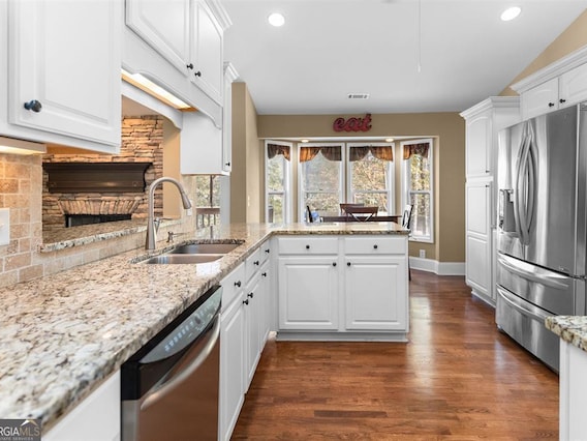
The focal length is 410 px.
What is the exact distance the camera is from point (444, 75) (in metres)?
5.21

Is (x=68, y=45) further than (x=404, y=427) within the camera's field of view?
No

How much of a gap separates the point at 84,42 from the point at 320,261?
240 centimetres

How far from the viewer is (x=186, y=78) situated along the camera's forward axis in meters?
2.09

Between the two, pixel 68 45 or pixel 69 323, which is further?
pixel 68 45

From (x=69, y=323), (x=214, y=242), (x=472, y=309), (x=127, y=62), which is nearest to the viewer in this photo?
(x=69, y=323)

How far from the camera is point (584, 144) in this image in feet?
8.40

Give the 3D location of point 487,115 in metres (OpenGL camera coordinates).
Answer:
(2.16, 1.17, -4.55)

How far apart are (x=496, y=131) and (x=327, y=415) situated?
3.65m

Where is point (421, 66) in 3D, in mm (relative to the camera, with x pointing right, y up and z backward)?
(1559, 1873, -5013)

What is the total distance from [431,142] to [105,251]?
577 centimetres

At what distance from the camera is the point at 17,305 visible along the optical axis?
108cm

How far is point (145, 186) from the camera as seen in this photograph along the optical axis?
362 centimetres

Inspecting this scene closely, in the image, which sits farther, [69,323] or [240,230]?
[240,230]

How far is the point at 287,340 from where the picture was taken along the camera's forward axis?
11.2ft

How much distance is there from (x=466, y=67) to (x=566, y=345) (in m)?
4.92

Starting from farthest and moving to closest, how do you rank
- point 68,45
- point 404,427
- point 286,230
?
point 286,230 → point 404,427 → point 68,45

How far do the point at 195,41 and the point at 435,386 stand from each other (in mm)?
2410

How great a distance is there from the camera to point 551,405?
2276 mm

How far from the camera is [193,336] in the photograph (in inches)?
45.5

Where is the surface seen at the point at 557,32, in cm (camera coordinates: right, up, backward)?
(280, 199, -432)

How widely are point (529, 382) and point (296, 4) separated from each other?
12.1 ft

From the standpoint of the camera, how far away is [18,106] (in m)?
0.94
